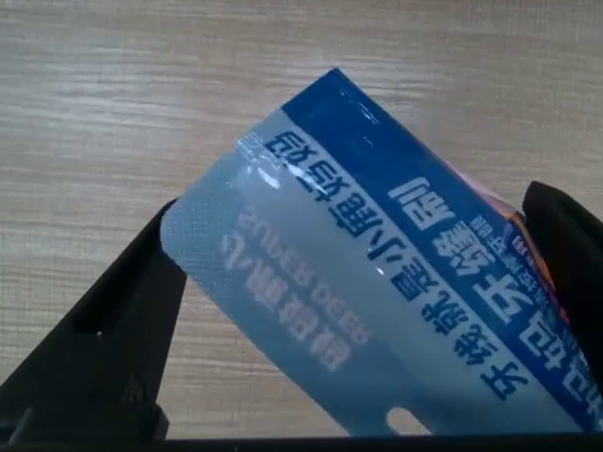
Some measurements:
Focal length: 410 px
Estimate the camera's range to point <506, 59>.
22.5 centimetres

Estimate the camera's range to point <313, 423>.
23.9 centimetres

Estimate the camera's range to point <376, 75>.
22.9 centimetres

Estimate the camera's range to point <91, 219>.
24.0 centimetres

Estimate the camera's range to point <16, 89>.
23.8 centimetres

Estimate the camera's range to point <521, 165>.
22.9 centimetres

